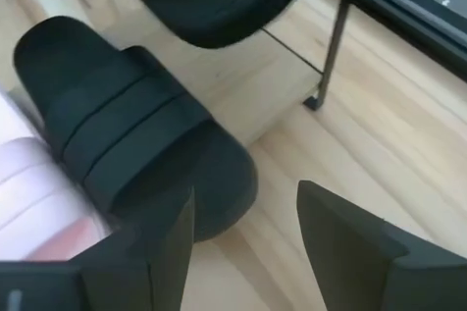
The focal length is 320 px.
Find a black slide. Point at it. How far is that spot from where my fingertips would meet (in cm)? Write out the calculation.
Where the fingertips would meet: at (252, 191), depth ~ 10.9 cm
Black slide: at (140, 143), depth ~ 19.3 cm
Ahead = object depth - fingertip depth = 19.3 - 10.9 = 8.4 cm
Right of the fingertips ~ -5.9 cm
Down from the fingertips ~ -1.4 cm
Distance = sqrt(ahead**2 + right**2 + down**2) = sqrt(8.4**2 + (-5.9)**2 + (-1.4)**2) = 10.4 cm
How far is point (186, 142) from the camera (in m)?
0.203
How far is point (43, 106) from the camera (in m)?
0.247
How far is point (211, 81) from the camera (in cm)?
26.8
